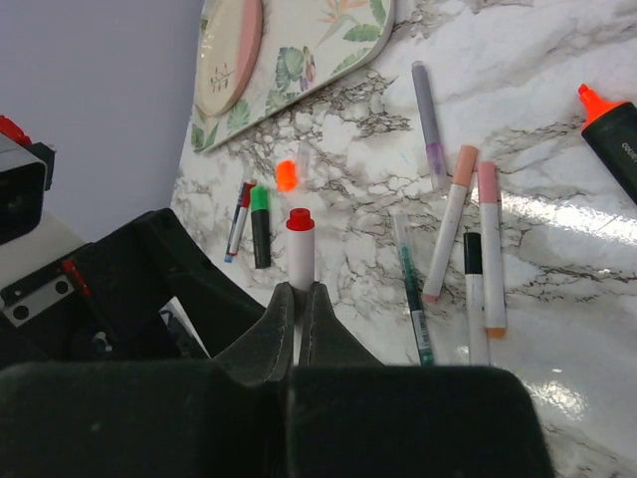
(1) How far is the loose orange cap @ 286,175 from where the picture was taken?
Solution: I'd say 46.4 cm.
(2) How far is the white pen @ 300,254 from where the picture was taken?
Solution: I'd say 13.3 cm.
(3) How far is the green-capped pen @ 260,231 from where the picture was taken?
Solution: I'd say 49.0 cm.
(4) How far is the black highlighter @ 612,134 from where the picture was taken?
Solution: I'd say 21.6 cm.
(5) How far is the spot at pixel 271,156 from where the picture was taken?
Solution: I'd say 51.5 cm.
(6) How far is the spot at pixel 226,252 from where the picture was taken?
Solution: I'd say 56.4 cm.
